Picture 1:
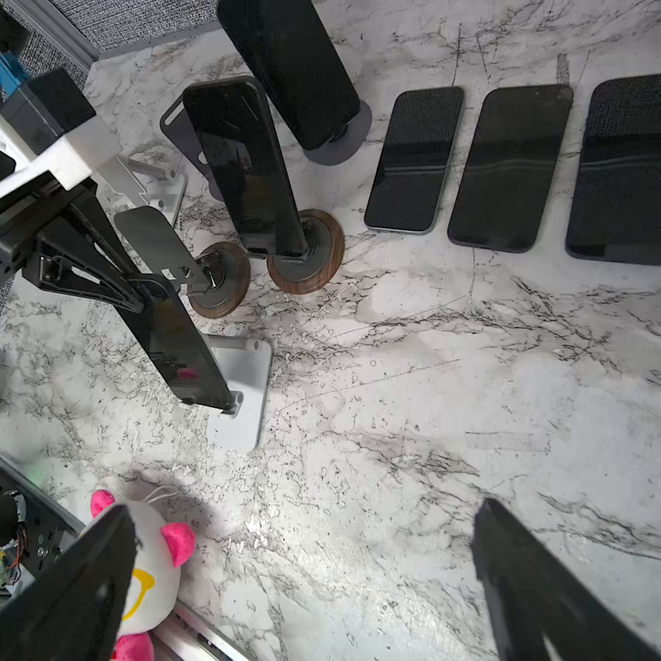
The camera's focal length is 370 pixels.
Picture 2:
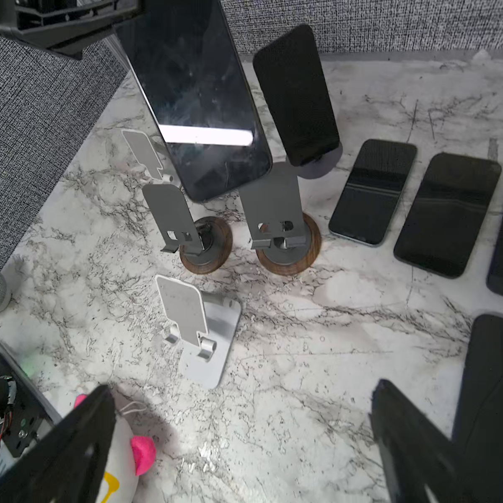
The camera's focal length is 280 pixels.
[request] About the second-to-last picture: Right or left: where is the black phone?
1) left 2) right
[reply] 1
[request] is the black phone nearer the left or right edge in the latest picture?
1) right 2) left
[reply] 1
